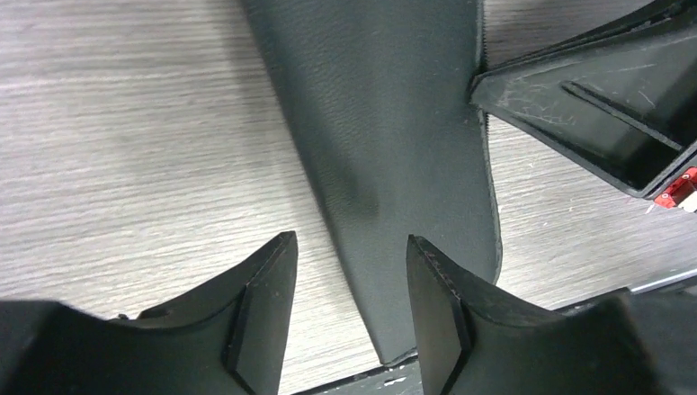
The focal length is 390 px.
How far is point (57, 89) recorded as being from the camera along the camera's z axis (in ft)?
0.431

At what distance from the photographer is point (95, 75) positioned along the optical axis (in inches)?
5.23

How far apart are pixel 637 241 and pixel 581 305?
0.076 m

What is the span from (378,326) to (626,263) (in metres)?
0.246

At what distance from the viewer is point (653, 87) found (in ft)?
0.467

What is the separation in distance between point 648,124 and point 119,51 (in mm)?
197

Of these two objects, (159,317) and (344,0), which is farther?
(344,0)

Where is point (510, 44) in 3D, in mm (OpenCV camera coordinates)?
(77, -72, 180)

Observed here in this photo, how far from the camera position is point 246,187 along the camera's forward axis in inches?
6.88

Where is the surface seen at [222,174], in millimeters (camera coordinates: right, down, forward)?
(-54, -10, 168)

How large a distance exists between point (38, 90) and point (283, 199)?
3.85 inches

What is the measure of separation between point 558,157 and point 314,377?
0.216 metres

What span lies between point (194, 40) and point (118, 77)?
29 millimetres

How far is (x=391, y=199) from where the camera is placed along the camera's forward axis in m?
0.197

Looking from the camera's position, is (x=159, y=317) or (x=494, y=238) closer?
(x=159, y=317)

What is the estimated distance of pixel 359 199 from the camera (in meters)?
0.191

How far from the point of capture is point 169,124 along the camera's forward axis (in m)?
0.149

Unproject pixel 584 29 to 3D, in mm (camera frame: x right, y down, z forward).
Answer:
(118, -84, 189)

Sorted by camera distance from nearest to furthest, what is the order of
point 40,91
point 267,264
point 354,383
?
point 267,264 → point 40,91 → point 354,383

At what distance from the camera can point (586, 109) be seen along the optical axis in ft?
0.506

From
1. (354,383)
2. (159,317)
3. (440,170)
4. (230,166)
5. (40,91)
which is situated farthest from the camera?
(354,383)

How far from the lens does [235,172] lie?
0.555 ft

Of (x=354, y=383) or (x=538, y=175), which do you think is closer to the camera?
(x=538, y=175)
